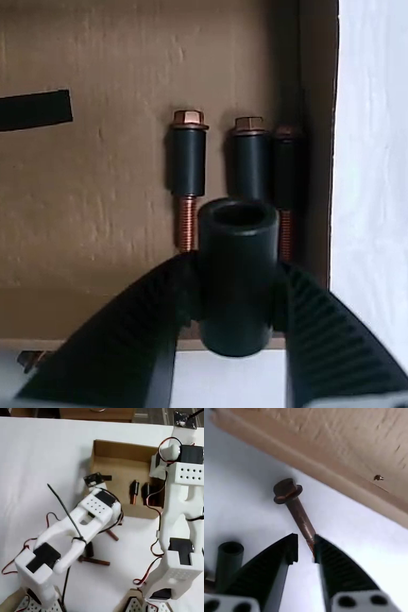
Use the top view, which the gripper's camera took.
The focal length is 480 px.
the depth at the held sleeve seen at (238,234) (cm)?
11.6
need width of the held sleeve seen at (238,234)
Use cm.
1.9
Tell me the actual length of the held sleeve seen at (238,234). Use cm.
4.4
